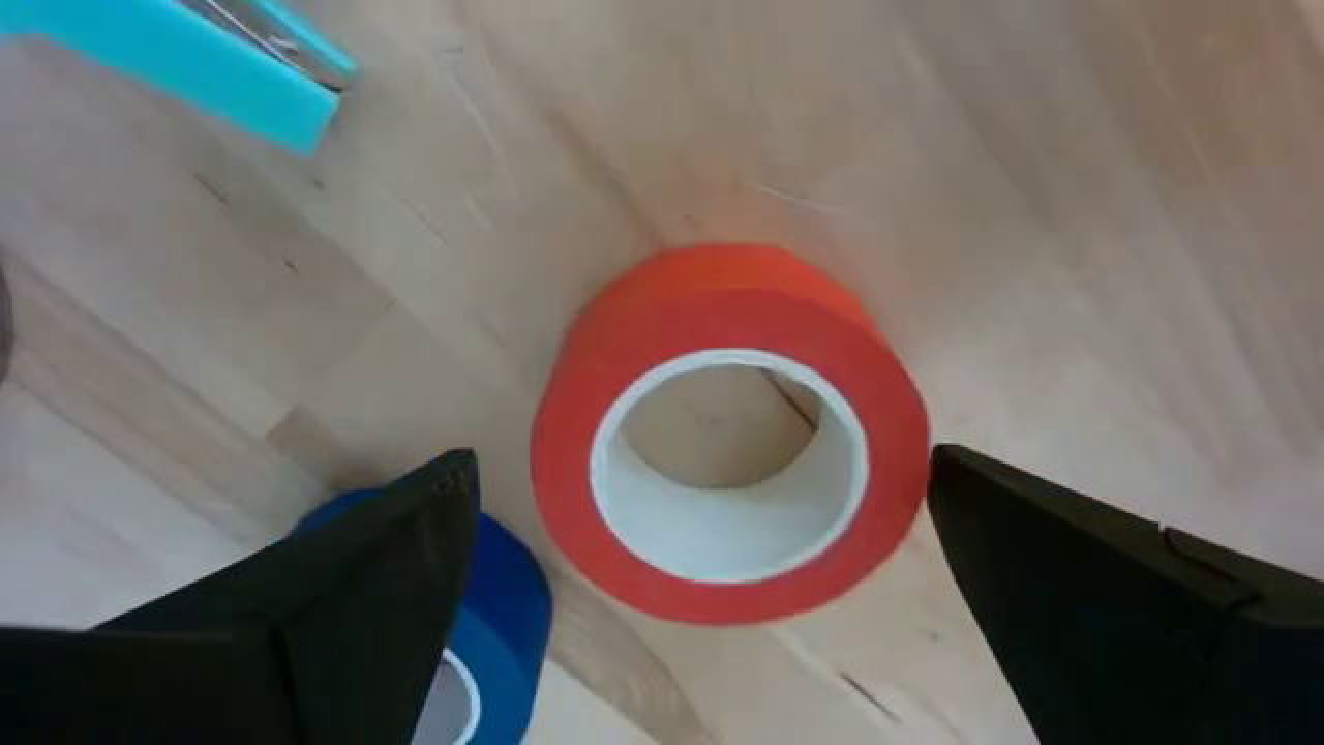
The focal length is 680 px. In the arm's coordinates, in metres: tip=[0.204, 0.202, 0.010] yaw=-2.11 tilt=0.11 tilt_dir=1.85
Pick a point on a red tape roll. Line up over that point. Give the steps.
Red tape roll: at (741, 555)
Going straight down, the gripper lands at: (723, 424)
Offset right in the picture: about 0.004 m
Offset up in the picture: about -0.018 m
Picture right, in the arm's axes = (cos(yaw), sin(yaw)) = (cos(-2.11), sin(-2.11)) = (-0.513, -0.858)
Picture up, in the arm's axes = (-sin(yaw), cos(yaw)) = (0.858, -0.513)
Move = offset right * picture right + offset up * picture up = 0.004 * (-0.513, -0.858) + (-0.018) * (0.858, -0.513) = (-0.017, 0.006) m
Goal = tip + move = (0.204, 0.202) + (-0.017, 0.006) = (0.187, 0.208) m
Length of the move = sqrt((-0.017)^2 + 0.006^2) = 0.018 m
Lined up already (within 0.02 m)? 0.018 < 0.02, so yes
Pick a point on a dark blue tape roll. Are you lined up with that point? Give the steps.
Dark blue tape roll: at (503, 619)
Going straight down, the gripper lands at: (723, 424)
Offset right in the picture: about -0.039 m
Offset up in the picture: about -0.032 m
Picture right, in the arm's axes = (cos(yaw), sin(yaw)) = (cos(-2.11), sin(-2.11)) = (-0.513, -0.858)
Picture up, in the arm's axes = (-sin(yaw), cos(yaw)) = (0.858, -0.513)
Move = offset right * picture right + offset up * picture up = -0.039 * (-0.513, -0.858) + (-0.032) * (0.858, -0.513) = (-0.007, 0.050) m
Goal = tip + move = (0.204, 0.202) + (-0.007, 0.050) = (0.197, 0.252) m
Length of the move = sqrt((-0.007)^2 + 0.050^2) = 0.050 m
Lined up (within 0.02 m)? 0.050 >= 0.02, so no
